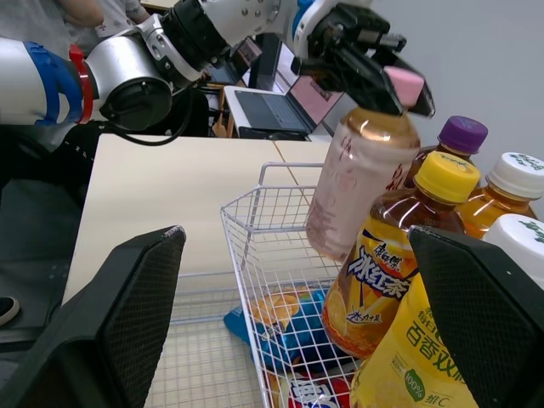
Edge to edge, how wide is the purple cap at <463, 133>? 3.0 centimeters
